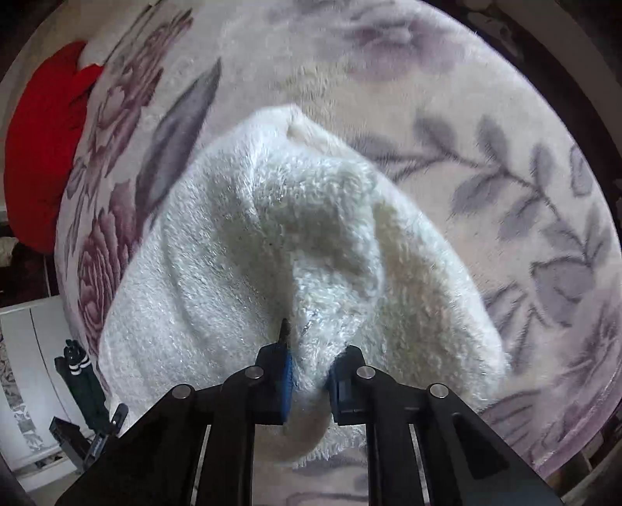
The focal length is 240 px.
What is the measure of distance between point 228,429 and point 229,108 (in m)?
0.230

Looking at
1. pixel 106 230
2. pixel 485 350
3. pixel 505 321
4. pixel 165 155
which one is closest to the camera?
pixel 485 350

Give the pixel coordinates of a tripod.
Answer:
[78,370]

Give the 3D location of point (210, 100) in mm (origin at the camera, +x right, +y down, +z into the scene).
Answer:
(-99, -163, 183)

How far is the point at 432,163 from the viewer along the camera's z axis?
15.7 centimetres

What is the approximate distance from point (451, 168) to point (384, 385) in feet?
0.538

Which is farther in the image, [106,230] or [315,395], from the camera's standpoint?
[106,230]

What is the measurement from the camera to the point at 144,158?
237mm

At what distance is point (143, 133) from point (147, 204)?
121 millimetres

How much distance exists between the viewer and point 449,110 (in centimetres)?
14.7

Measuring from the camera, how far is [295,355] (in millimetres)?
95

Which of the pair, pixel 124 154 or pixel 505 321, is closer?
pixel 505 321

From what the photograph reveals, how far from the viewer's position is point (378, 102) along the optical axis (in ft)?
0.545

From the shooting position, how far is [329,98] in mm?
175

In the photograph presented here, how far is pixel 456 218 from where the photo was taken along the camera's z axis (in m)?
0.155

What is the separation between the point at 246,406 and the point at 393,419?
4.5 cm

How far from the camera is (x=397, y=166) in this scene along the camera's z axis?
167 mm

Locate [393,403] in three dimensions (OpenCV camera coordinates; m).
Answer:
(0.026, 0.044, 0.063)
